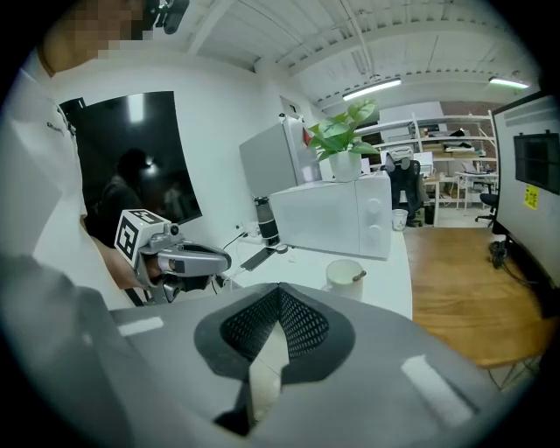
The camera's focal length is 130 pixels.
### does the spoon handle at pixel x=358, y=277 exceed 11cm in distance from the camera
yep

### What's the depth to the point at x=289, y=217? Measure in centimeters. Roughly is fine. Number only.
56

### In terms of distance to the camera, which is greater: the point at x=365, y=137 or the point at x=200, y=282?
point at x=365, y=137

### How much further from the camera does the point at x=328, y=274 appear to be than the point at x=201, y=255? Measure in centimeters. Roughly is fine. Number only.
10

